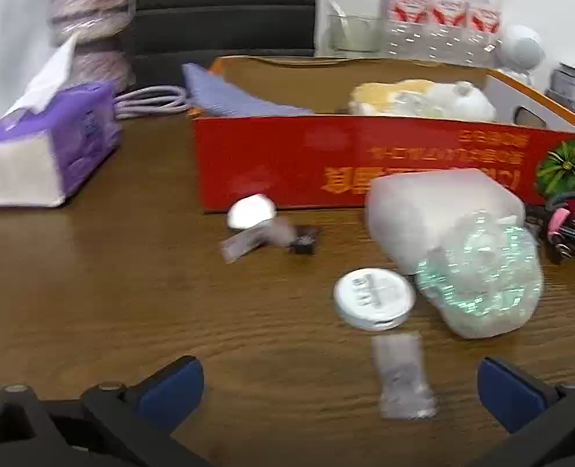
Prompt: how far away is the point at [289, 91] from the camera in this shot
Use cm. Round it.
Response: 48 cm

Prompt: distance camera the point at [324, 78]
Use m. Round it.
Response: 0.47 m

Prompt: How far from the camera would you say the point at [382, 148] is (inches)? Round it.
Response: 11 in

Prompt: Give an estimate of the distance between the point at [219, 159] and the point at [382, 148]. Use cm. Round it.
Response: 11 cm

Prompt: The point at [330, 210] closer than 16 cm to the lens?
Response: nope

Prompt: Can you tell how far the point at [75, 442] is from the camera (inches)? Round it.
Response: 3 in

